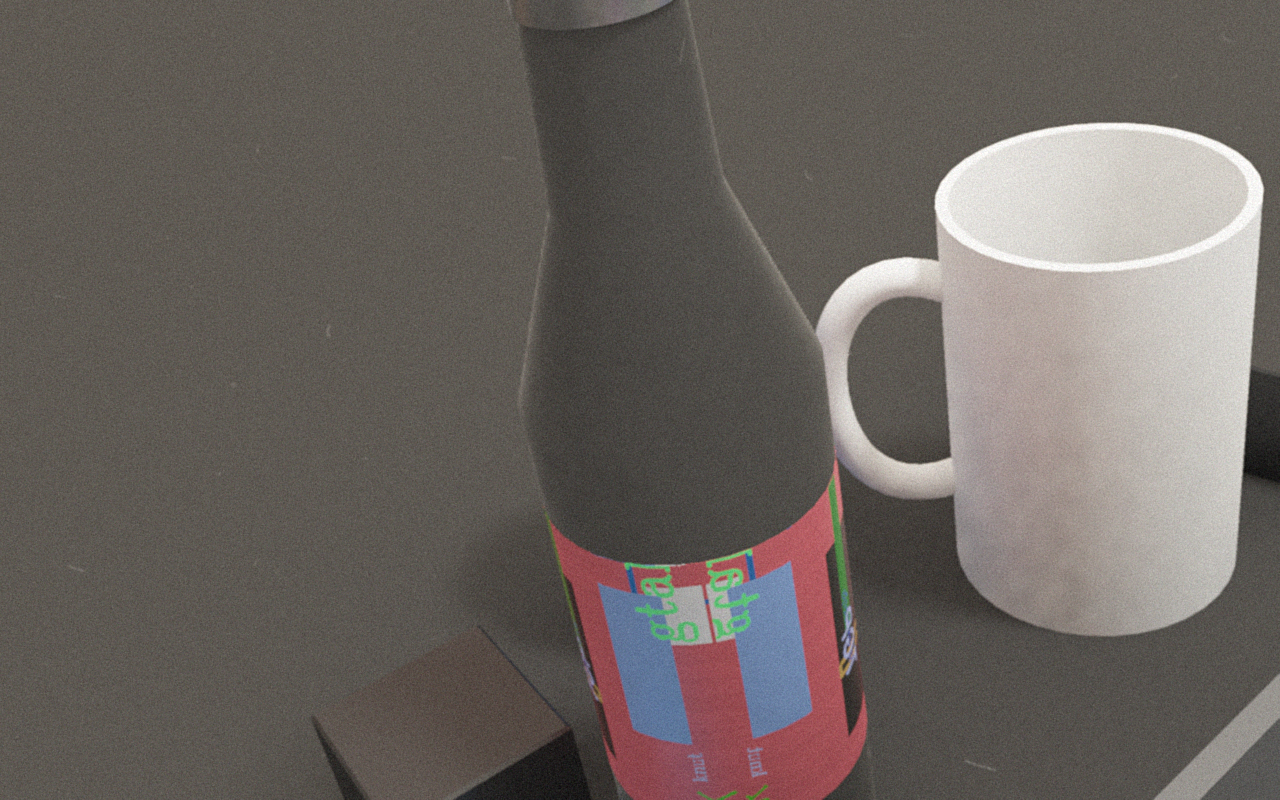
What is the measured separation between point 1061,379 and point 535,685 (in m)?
0.17

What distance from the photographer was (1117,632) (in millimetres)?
400

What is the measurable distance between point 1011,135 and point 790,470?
16.69 inches

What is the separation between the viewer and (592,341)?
262 mm

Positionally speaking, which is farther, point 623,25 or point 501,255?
point 501,255

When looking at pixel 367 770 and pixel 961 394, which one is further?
pixel 961 394

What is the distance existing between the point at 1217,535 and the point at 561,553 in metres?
0.19

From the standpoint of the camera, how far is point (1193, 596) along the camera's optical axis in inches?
15.69

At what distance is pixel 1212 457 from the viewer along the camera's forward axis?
0.38m

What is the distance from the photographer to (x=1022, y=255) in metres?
0.42

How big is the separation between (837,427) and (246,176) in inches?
17.70

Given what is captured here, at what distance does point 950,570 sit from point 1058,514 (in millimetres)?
57

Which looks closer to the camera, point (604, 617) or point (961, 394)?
point (604, 617)

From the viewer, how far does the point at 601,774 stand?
1.282 ft

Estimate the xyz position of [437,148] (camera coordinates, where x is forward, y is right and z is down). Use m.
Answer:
(0.750, -0.102, -0.127)

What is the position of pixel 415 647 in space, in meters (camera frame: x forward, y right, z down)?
(0.444, -0.067, 0.074)

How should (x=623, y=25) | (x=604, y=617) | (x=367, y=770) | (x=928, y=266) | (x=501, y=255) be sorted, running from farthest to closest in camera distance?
(x=501, y=255) > (x=928, y=266) > (x=367, y=770) > (x=604, y=617) > (x=623, y=25)

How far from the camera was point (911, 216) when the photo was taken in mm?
610

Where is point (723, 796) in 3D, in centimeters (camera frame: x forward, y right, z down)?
(31.3, 1.8, 8.3)

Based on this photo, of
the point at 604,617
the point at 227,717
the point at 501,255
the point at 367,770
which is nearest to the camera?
the point at 604,617

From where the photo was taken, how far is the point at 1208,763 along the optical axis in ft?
0.70

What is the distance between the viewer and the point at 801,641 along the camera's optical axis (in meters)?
0.30

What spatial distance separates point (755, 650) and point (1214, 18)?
0.55 meters
